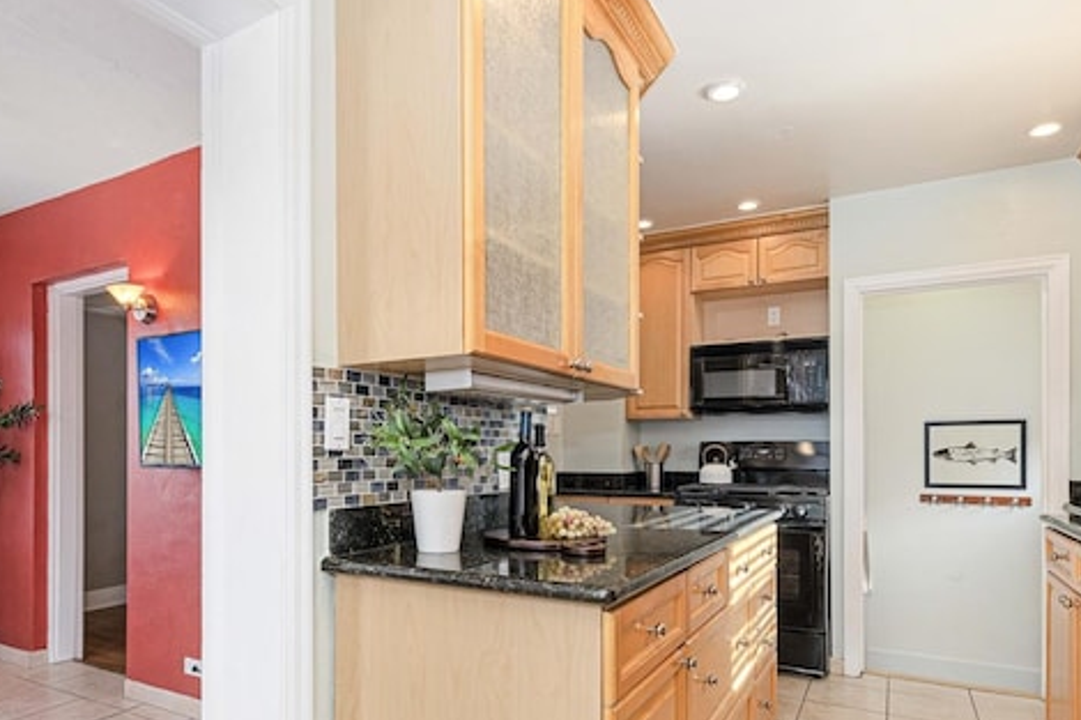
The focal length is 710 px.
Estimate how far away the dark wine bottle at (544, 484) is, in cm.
186.3
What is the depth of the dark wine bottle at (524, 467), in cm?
182.3
